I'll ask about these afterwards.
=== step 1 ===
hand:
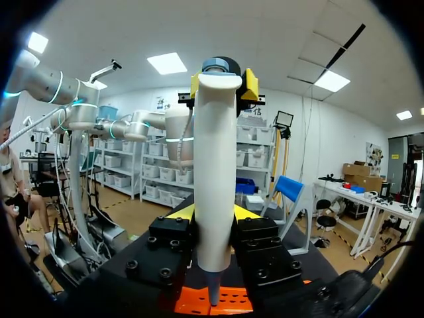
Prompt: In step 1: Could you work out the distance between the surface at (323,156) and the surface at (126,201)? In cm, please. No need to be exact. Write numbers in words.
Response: Four hundred twenty-six centimetres.

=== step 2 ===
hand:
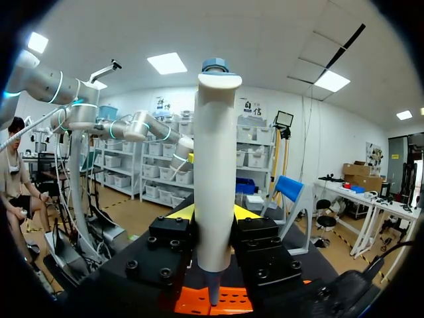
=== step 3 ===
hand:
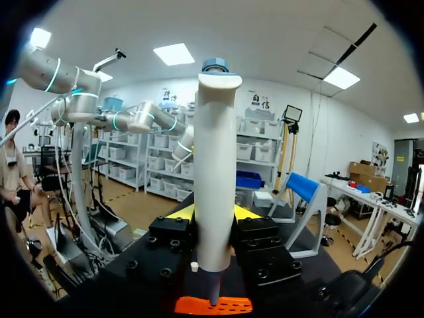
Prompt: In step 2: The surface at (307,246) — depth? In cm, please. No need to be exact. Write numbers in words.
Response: Thirty-four centimetres.

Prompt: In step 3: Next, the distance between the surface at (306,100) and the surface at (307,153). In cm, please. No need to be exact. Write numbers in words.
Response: One hundred fourteen centimetres.

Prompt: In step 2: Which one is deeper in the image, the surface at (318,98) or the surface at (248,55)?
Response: The surface at (318,98).

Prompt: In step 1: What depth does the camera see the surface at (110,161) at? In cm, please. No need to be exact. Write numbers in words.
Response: Two hundred sixty-one centimetres.

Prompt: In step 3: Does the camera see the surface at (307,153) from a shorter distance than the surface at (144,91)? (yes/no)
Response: Yes.

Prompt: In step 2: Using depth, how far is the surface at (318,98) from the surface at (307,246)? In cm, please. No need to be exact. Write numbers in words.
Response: Three hundred thirty-seven centimetres.

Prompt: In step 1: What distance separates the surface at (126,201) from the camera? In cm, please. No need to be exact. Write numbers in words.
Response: Two hundred twenty-seven centimetres.

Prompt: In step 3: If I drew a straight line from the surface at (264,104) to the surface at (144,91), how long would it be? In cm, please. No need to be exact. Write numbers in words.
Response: Two hundred ninety-three centimetres.

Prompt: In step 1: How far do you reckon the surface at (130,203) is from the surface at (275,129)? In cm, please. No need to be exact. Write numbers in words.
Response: Two hundred ninety-three centimetres.

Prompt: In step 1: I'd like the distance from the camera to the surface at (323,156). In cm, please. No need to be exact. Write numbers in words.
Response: Two hundred forty-five centimetres.

